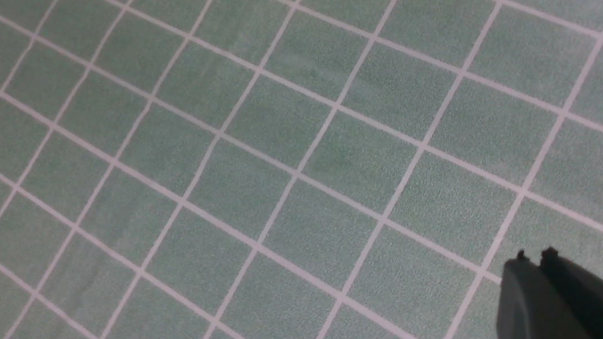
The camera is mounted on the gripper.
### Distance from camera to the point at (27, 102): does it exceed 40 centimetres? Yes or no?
No.

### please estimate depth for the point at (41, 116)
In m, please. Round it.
~0.31 metres.

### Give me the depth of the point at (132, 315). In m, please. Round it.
~0.26 metres.

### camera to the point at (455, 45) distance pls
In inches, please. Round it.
~10 inches.

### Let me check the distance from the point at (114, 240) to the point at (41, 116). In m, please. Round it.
~0.09 metres.

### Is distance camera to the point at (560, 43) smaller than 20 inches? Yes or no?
Yes.

